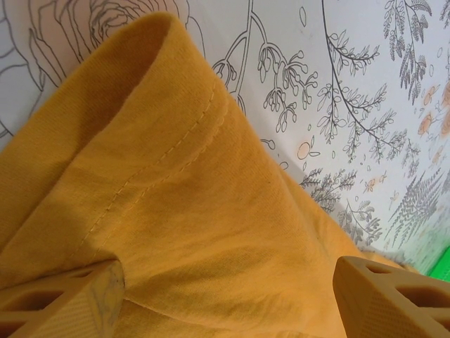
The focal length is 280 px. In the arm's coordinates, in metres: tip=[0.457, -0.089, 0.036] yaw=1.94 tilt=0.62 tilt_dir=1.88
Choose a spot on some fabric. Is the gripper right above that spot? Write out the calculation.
Fabric: at (141, 167)
Spot straight below the gripper: (208, 251)
Gap right in the picture ~ -0.018 m
Gap up in the picture ~ 0.040 m
Picture right, in the arm's axes = (cos(yaw), sin(yaw)) = (cos(1.94), sin(1.94)) = (-0.361, 0.933)
Picture up, in the arm's axes = (-sin(yaw), cos(yaw)) = (-0.933, -0.361)
Move = gap right * picture right + gap up * picture up = -0.018 * (-0.361, 0.933) + 0.040 * (-0.933, -0.361) = (-0.031, -0.031) m
Goal = tip + move = (0.457, -0.089) + (-0.031, -0.031) = (0.426, -0.120) m
Distance to move = sqrt((-0.031)**2 + (-0.031)**2) = 0.044 m
Lined up (within 0.02 m)? 0.044 >= 0.02, so no
